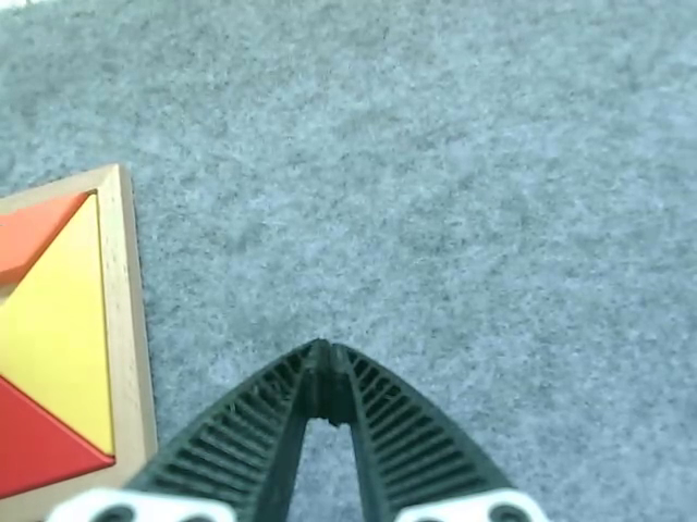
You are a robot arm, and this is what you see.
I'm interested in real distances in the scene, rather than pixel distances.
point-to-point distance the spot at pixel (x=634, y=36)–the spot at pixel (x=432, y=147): 8.8 cm
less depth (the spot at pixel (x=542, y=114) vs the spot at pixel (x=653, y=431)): the spot at pixel (x=653, y=431)
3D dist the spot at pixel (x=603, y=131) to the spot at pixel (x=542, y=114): 2.1 cm
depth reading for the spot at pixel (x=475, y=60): 19.2 cm
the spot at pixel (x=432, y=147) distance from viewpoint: 18.0 cm
